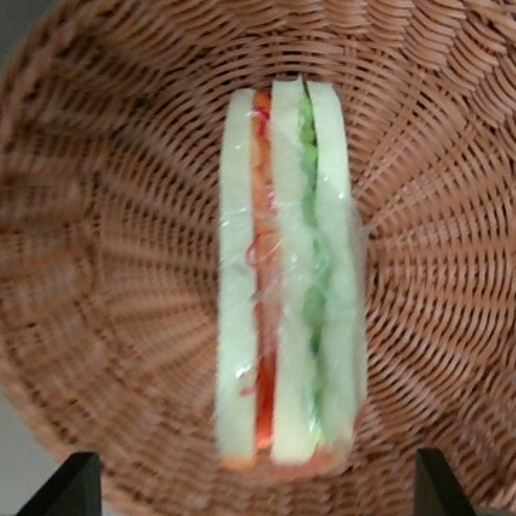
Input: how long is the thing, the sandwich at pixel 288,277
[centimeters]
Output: close to 16.2 cm
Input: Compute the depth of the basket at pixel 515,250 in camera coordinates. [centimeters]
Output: About 25.5 cm.
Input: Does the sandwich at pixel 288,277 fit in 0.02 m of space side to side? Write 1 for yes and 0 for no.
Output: 0
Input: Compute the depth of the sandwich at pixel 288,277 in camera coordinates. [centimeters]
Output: Roughly 21.2 cm.
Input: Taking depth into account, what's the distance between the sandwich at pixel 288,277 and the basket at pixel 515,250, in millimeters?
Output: That's roughly 111 mm.
